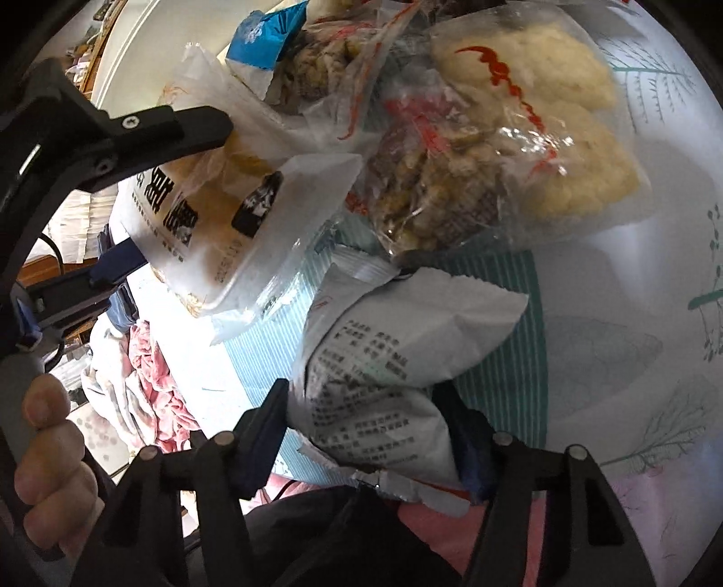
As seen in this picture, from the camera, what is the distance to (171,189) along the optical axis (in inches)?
3.24

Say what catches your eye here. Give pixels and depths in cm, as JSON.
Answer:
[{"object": "white pouch", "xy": [389, 361], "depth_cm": 7.5}]

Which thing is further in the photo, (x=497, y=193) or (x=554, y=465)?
(x=497, y=193)

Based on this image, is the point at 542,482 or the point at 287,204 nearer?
the point at 542,482

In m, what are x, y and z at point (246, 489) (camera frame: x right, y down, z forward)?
(-0.033, 0.050, 0.061)

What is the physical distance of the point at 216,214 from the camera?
8.7 centimetres

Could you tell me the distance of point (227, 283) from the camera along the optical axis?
0.336 ft

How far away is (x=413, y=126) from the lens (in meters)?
0.08

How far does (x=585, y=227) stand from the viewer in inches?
3.53

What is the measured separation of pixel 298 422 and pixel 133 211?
119 mm

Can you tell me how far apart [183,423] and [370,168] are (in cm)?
99.3

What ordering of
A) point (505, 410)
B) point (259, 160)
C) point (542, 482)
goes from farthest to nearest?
point (505, 410), point (259, 160), point (542, 482)

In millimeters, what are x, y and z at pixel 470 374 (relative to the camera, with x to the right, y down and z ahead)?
(58, 33, 139)

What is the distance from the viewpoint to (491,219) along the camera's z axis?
91 mm

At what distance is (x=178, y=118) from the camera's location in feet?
0.17

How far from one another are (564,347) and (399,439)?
0.315 feet

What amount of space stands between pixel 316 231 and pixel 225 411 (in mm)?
282

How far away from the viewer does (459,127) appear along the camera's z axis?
7.4 centimetres
